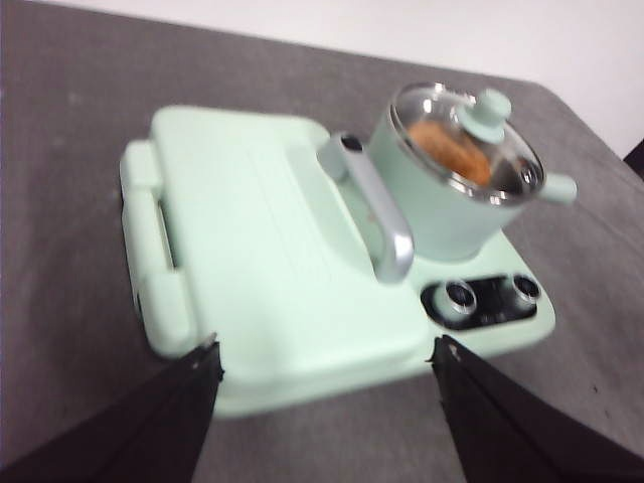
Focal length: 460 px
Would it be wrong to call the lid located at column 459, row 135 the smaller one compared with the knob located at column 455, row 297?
Yes
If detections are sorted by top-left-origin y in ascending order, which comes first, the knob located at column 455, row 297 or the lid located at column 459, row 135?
The lid
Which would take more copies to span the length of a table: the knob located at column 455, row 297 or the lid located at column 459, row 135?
The knob
